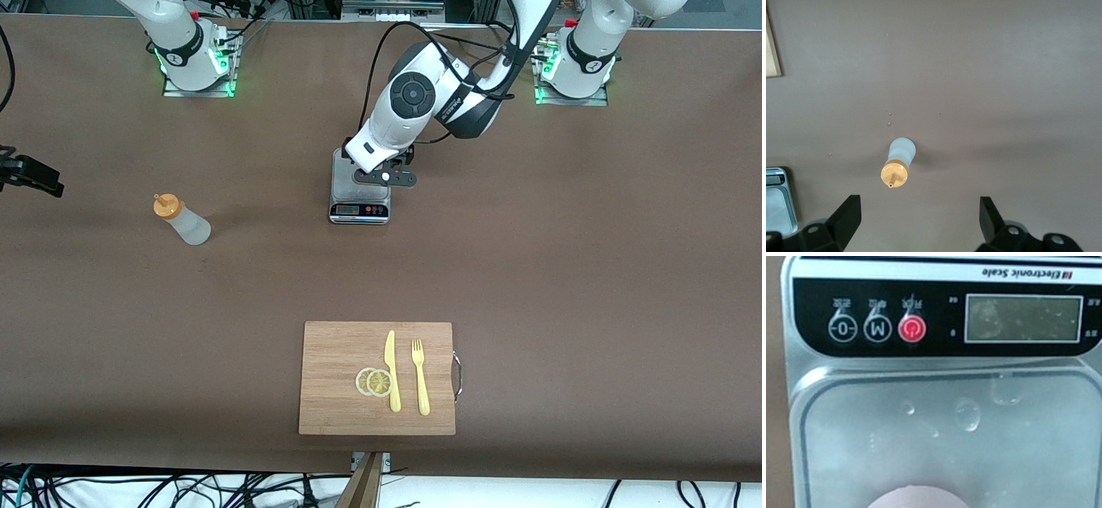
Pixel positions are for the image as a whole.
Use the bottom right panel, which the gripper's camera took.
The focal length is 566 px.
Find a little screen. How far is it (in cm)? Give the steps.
Pixel: (1024, 317)
Opposite edges: (965, 318), (1081, 318)
Size in the image = 1081 - 965 = 116 px
True size ≈ 5.5 cm
Distance = focal length * true size / size in the image = 566 * 5.5 / 116 = 26.8 cm
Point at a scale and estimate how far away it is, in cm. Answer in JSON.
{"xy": [951, 434], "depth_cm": 25.1}
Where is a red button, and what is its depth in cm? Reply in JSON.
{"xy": [912, 326], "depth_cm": 24.5}
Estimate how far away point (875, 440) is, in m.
0.244
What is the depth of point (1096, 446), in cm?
26.8
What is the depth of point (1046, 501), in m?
0.272
